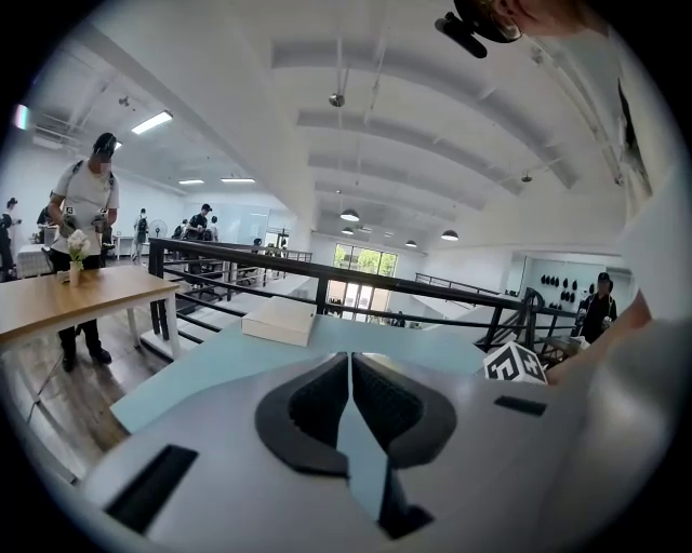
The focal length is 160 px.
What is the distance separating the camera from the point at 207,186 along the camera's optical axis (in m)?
3.81

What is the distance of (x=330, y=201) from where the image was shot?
18.289 ft

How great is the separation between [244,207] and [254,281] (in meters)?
2.54

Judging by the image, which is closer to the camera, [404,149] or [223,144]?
[223,144]

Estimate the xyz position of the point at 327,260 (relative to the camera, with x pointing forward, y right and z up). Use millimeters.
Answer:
(5957, -700, 482)

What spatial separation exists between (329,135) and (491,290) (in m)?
5.83

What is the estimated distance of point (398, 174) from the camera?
4001 millimetres

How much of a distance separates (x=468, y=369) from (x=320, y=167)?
16.634 feet

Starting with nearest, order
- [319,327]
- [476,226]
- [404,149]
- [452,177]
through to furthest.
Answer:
[319,327] → [404,149] → [452,177] → [476,226]

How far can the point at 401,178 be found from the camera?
4033 mm

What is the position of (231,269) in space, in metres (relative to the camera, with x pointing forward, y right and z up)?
(2.173, -1.730, 0.066)

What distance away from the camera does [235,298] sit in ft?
7.94

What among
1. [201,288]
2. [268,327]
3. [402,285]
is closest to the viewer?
[268,327]

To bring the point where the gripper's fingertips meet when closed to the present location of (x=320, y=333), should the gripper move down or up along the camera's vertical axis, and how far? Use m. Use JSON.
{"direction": "down", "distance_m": 0.196}

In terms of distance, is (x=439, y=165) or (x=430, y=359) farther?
(x=439, y=165)

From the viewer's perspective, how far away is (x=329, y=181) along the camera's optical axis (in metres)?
4.99

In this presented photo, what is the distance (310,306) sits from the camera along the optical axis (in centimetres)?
78.4

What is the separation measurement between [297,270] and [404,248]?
5985mm

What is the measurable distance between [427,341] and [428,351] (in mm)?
105

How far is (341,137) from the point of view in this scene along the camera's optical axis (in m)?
2.88

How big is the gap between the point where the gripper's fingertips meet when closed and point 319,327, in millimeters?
631

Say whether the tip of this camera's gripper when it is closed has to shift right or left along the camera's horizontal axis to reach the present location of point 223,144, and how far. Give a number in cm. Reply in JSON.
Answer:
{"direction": "left", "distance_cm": 139.5}

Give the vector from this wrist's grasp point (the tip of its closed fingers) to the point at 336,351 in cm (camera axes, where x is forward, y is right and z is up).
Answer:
(43.1, -4.0, -22.2)

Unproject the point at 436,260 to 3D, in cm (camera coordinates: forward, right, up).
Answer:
(629.2, 378.1, 54.5)

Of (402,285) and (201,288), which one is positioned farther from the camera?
(201,288)

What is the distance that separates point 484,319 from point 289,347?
11.608ft

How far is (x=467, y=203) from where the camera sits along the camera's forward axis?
4171 millimetres
